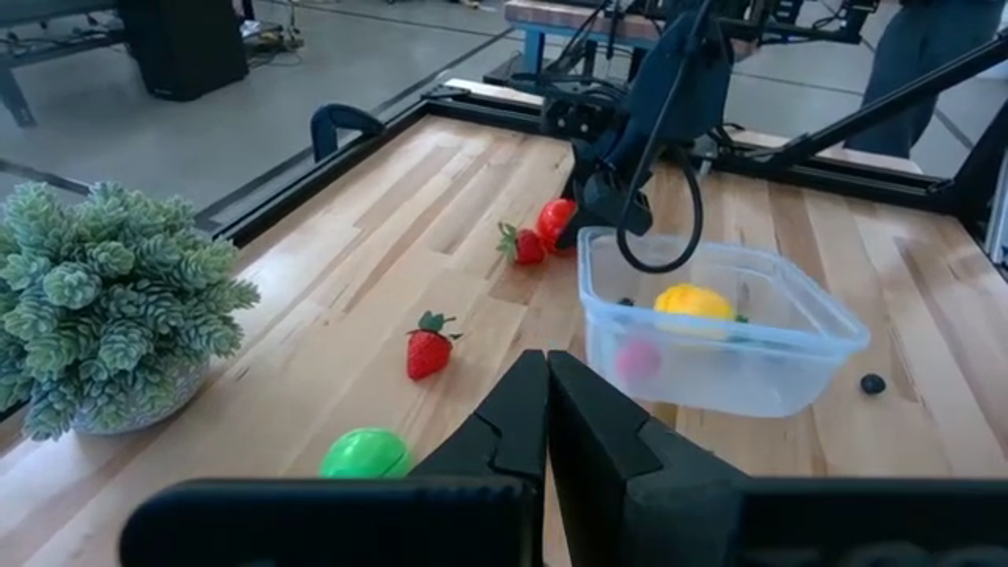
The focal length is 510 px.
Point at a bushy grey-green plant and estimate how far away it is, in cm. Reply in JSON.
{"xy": [120, 292], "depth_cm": 25.6}
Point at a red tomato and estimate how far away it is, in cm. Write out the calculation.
Location: (558, 211)
Endpoints: (543, 244), (562, 199)
Apparent span = √((562 - 543)² + (244 - 199)²) = 49 px
Real span ≈ 4.7 cm
Distance = focal length × real span / apparent span = 510 × 4.7 / 49 = 48.9 cm
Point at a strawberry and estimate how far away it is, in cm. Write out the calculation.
Location: (429, 352)
Endpoints: (413, 379), (444, 317)
Apparent span = √((444 - 413)² + (379 - 317)²) = 69 px
Real span ≈ 5.2 cm
Distance = focal length × real span / apparent span = 510 × 5.2 / 69 = 38.4 cm
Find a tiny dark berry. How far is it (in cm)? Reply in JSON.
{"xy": [873, 385], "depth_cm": 38.3}
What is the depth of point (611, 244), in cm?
44.0
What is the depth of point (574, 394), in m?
0.083
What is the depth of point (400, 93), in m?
3.393
